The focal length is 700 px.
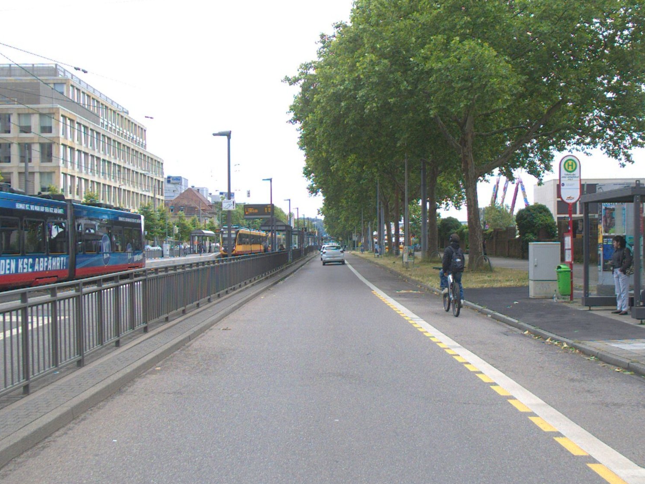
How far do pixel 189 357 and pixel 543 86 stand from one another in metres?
21.5

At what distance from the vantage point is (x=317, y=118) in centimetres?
3451

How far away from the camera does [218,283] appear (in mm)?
17811

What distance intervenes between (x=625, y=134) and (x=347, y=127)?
1527 centimetres

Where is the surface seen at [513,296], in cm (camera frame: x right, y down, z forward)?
(551, 149, 2004)

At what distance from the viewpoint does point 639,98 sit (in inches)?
1222

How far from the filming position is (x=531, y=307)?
1707cm

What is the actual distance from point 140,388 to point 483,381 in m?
3.93

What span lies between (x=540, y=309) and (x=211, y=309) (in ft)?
25.2

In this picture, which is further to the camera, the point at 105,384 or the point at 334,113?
the point at 334,113

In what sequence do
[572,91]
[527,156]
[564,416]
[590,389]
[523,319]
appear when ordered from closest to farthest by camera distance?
1. [564,416]
2. [590,389]
3. [523,319]
4. [572,91]
5. [527,156]

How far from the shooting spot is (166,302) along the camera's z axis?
1213 centimetres

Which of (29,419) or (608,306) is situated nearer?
(29,419)

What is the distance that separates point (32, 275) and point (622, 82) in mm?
26392

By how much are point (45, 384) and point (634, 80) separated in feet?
93.6

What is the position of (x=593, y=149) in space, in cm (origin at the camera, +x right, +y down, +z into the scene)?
(1470, -480, 3745)

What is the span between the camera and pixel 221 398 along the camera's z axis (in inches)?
281

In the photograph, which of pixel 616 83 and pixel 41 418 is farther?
pixel 616 83

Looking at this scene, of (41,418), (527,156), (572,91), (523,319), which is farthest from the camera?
(527,156)

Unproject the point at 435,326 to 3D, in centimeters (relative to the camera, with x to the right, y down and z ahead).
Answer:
(228, 163, 1408)

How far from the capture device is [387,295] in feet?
75.0

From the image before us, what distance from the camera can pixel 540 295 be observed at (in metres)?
18.8

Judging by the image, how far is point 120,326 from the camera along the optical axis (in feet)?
31.3
